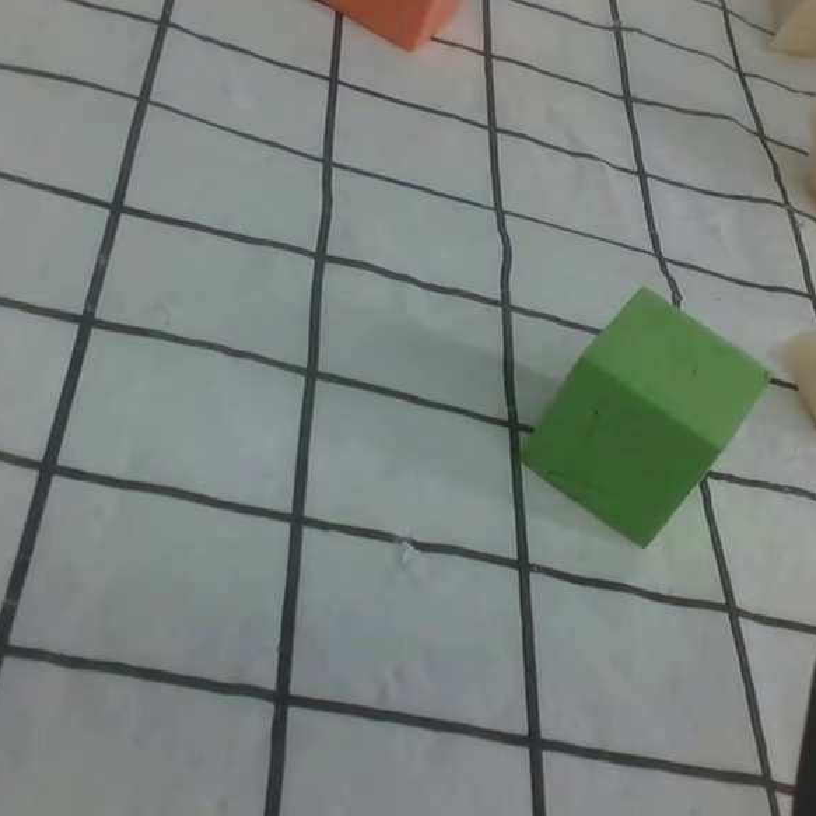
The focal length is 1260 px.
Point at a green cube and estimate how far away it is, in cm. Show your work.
Location: (659, 391)
Opposite edges: (579, 504), (706, 328)
Size in pixels = √((706 − 579)² + (504 − 328)²) = 217 px
Actual size ≈ 4.7 cm
Distance from the camera = focal length × actual size / size in pixels = 1260 × 4.7 / 217 = 27.3 cm
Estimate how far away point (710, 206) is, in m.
0.39
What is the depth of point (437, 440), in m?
0.28
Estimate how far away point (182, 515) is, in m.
0.24
